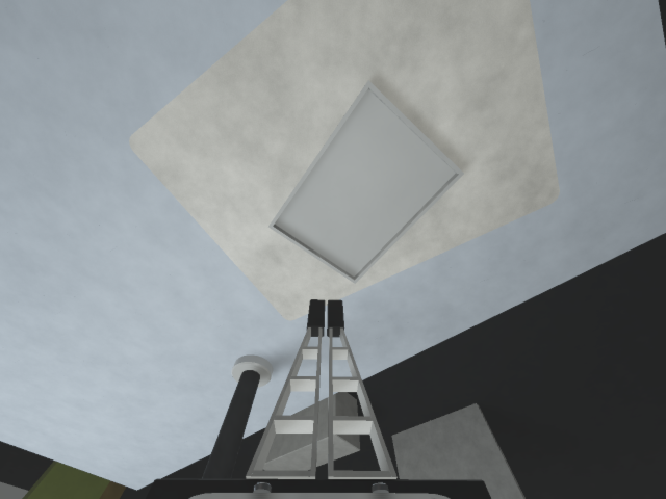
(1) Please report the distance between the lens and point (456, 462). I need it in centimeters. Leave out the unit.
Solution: 147.2
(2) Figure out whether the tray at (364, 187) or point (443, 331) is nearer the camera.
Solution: tray at (364, 187)
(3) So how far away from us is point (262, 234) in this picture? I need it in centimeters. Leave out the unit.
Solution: 39.7
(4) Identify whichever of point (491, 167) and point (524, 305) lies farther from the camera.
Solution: point (524, 305)
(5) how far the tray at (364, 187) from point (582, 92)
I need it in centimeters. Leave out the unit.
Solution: 29.1
